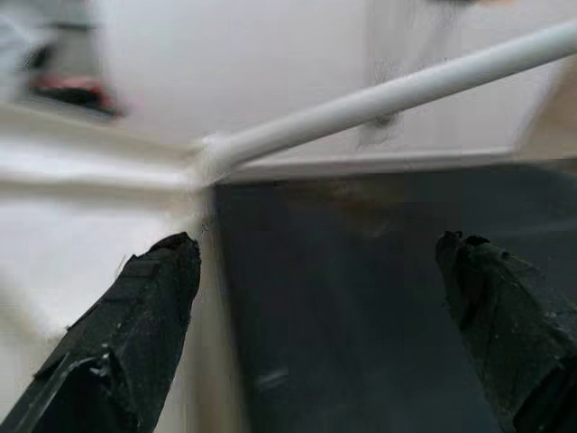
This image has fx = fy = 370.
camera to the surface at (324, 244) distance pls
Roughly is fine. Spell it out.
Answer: thirty-nine centimetres
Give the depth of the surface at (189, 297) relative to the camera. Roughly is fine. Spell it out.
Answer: ten centimetres
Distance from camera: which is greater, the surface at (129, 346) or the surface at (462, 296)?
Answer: the surface at (462, 296)
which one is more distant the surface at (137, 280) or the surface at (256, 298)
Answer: the surface at (256, 298)
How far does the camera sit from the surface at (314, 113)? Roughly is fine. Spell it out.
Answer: thirty-five centimetres
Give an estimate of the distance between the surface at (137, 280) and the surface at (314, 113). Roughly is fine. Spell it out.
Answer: thirty centimetres
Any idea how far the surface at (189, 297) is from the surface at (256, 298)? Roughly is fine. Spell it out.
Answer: twenty-two centimetres
